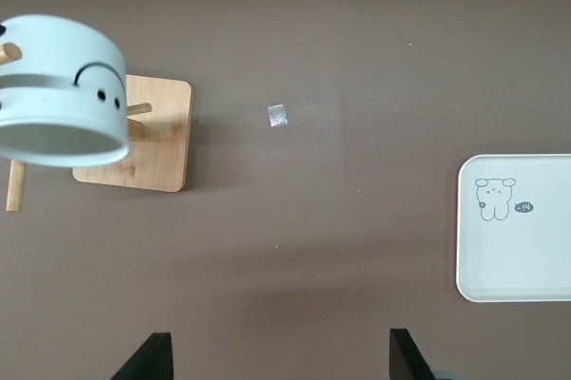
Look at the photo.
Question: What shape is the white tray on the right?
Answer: A rectangle with rounded corners

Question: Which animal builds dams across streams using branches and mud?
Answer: The beaver

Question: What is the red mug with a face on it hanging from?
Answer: The mug is pale bluish-white rather than red, and it hangs on a wooden stand.

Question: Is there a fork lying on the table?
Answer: No, there is no fork in view.

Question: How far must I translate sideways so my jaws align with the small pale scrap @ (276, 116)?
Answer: 35 millimetres to the left

